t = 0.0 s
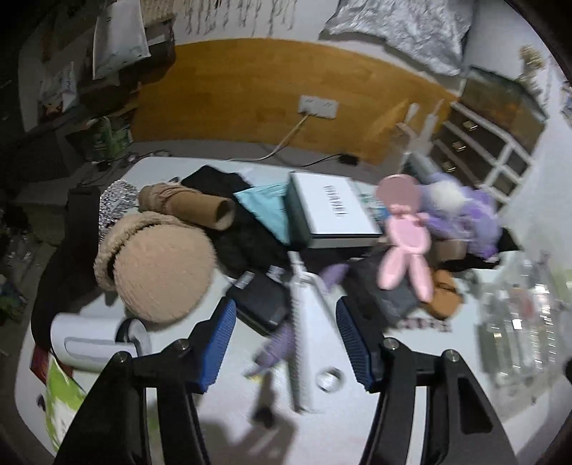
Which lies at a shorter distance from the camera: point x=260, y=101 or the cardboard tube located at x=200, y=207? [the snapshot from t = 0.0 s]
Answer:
cardboard tube located at x=200, y=207
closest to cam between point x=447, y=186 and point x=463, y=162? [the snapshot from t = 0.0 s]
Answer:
point x=447, y=186
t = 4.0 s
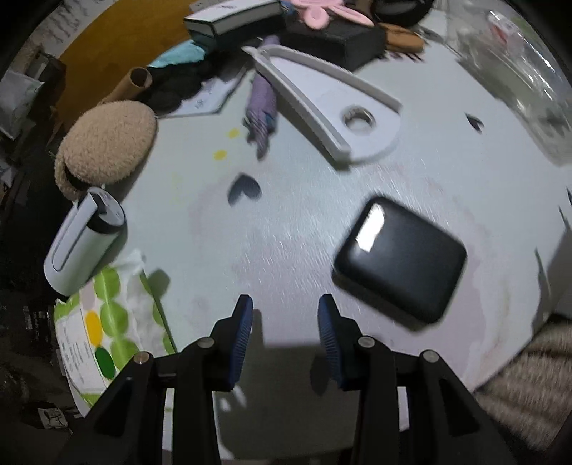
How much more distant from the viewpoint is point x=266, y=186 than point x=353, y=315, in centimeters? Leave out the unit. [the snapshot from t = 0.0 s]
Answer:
24
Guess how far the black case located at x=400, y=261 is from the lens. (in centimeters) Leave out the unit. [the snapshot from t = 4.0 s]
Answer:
11
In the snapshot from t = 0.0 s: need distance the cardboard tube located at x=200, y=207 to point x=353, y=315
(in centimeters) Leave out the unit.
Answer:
23
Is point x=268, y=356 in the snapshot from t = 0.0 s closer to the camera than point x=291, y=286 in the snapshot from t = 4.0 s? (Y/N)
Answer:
N
